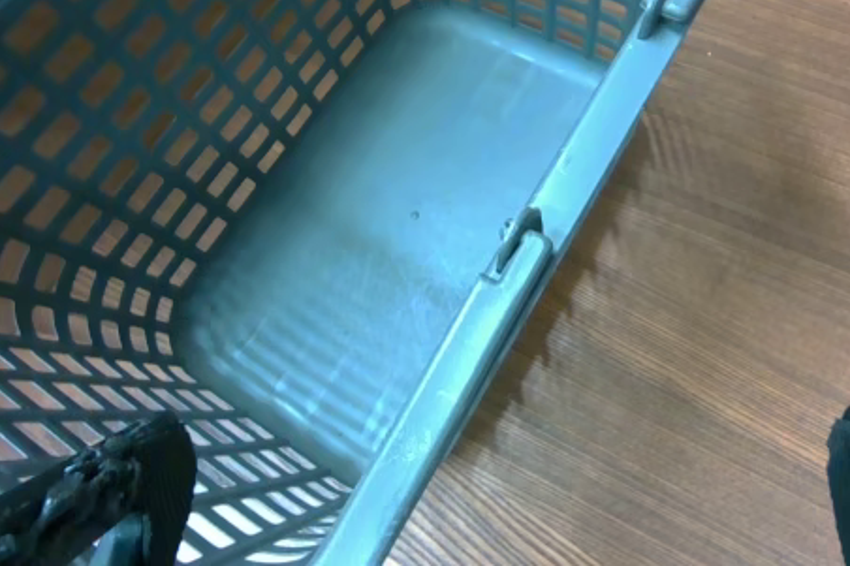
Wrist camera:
Query: Does aligning the hand with the basket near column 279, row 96 involve moving right?
A: No B: Yes
Result: A
Query: What is the forward (approach-axis) distance from the jaw tips to the basket?
A: 2861mm B: 737mm C: 374mm D: 1452mm
Result: C
